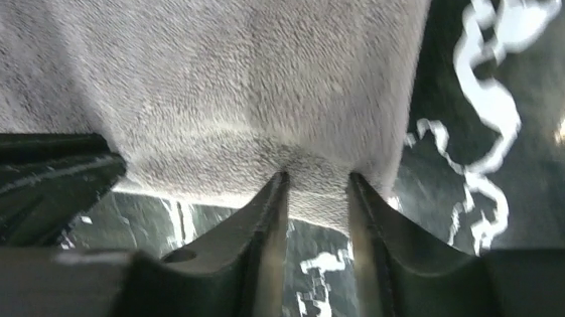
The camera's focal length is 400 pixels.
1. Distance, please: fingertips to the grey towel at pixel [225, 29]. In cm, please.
6.4 cm from the fingertips.
